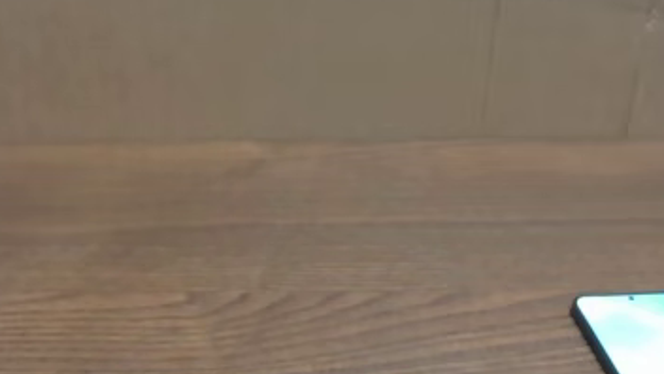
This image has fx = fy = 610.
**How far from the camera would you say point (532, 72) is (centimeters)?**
Maybe 59.6 centimeters.

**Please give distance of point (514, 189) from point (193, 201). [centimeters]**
About 27.2 centimeters.

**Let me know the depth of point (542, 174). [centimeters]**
It's 55.1 centimeters away.

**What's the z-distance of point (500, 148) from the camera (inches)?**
23.7 inches from the camera.

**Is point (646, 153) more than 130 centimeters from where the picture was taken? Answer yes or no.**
no

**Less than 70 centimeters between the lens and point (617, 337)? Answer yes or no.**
yes

